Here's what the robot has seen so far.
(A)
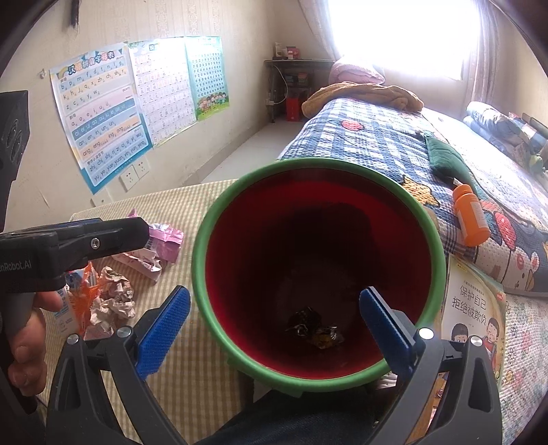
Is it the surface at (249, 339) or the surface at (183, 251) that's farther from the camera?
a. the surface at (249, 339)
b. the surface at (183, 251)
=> b.
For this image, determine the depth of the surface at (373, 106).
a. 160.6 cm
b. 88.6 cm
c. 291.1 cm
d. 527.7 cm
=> b.
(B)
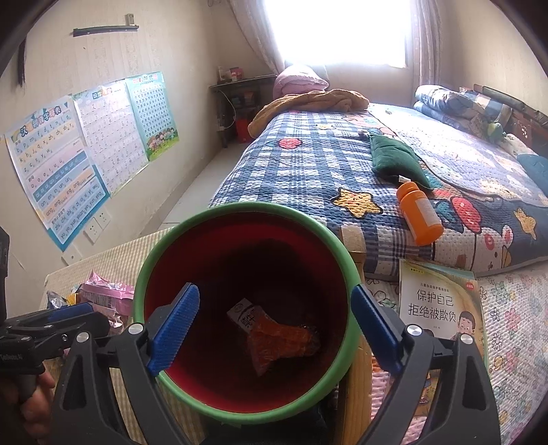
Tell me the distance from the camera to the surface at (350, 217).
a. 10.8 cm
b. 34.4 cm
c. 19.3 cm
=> b.
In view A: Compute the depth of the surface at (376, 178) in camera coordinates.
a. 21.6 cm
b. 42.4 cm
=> a.
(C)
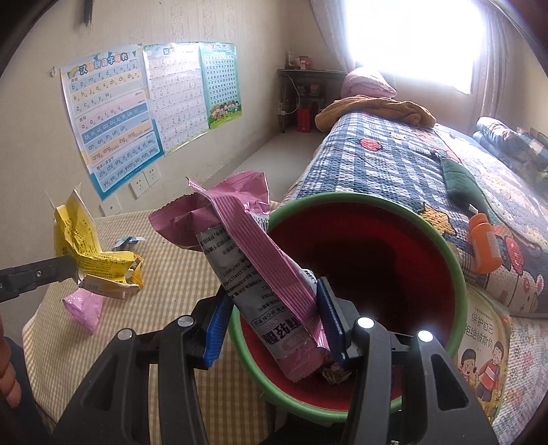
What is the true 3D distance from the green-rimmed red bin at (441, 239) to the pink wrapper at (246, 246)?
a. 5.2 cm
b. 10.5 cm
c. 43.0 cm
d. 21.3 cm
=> d.
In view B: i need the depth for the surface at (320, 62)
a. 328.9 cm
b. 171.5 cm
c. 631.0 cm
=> b.
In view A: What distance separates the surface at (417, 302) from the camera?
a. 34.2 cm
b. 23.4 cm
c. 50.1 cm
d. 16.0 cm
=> d.
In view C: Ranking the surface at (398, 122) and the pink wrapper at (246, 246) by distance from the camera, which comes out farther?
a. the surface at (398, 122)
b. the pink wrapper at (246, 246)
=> a.
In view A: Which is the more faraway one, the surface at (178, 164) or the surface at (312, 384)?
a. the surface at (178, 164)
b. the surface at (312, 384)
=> a.
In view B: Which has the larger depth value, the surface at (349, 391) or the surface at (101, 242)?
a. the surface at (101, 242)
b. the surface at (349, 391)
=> a.
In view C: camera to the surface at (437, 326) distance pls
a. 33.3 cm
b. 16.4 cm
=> b.
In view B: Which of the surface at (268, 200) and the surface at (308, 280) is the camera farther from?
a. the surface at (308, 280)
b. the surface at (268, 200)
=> b.
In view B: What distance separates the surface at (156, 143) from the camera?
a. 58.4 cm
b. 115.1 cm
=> b.
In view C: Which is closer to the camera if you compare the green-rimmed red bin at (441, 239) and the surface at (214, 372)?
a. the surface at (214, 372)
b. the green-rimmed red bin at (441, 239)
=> b.
